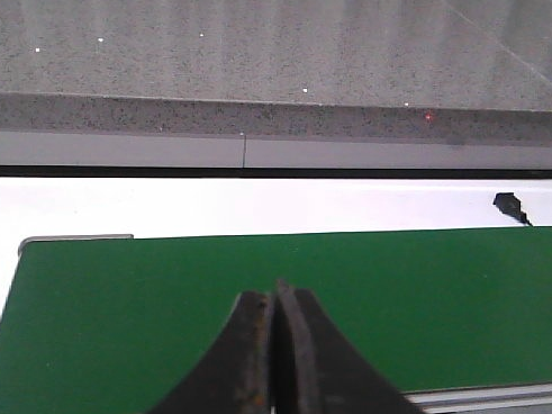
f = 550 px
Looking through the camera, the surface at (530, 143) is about 0.64 metres away.
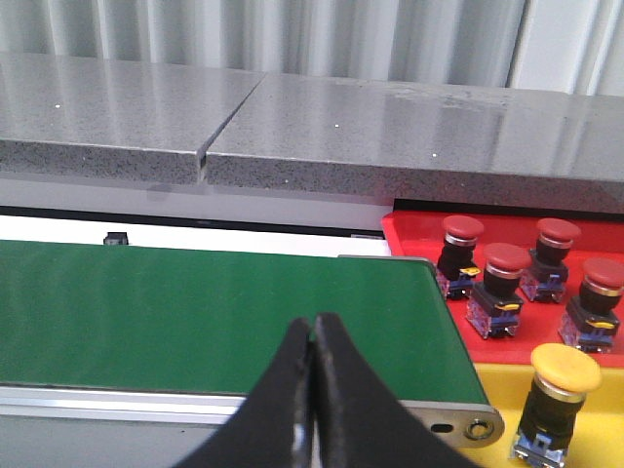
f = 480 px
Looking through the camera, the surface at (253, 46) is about 1.11 metres away.
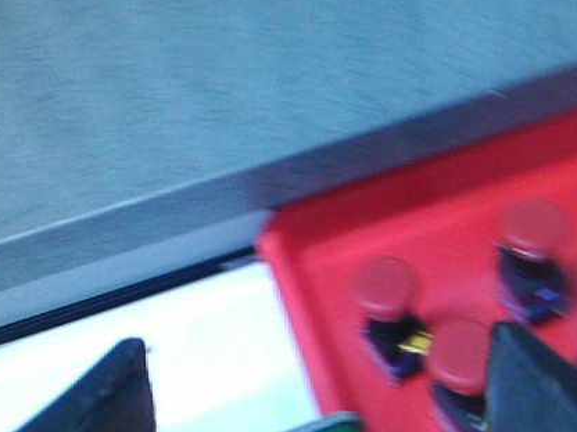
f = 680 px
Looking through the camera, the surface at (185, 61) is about 0.52 metres away.
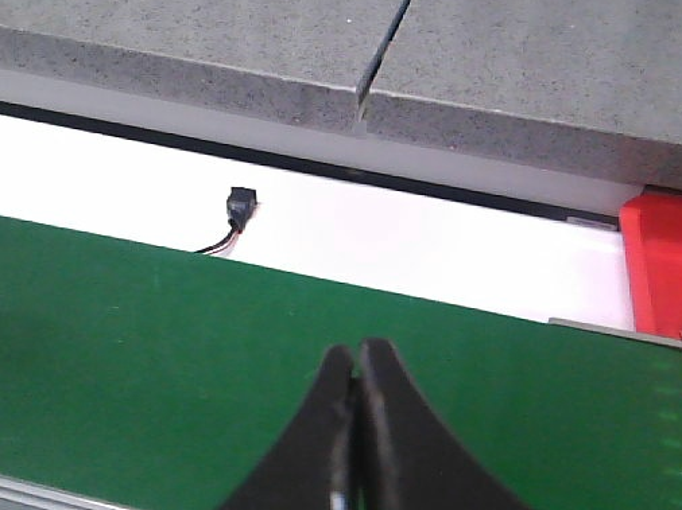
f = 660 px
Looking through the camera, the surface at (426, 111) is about 0.48 metres away.
